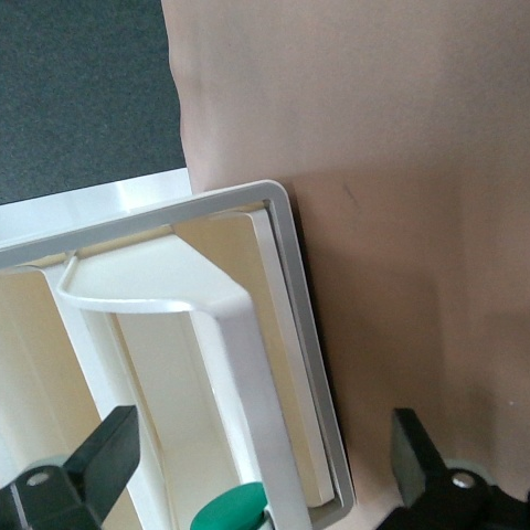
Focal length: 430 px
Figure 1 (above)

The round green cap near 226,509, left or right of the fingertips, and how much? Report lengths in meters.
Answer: 0.019 left
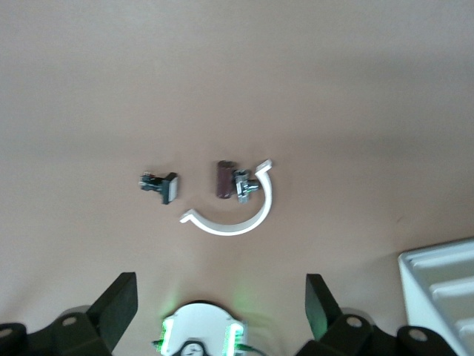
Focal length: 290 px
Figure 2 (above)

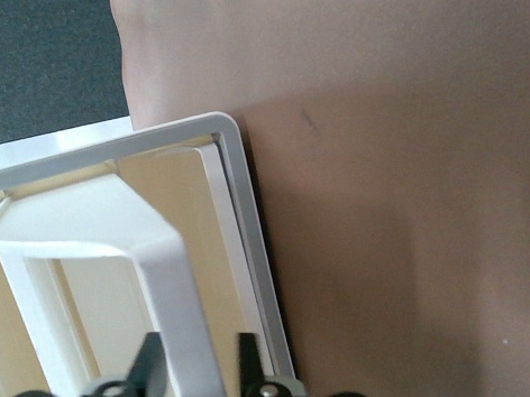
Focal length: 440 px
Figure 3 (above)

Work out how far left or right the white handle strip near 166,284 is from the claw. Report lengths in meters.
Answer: 0.008 left
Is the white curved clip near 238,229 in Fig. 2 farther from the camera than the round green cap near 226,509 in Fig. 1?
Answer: yes
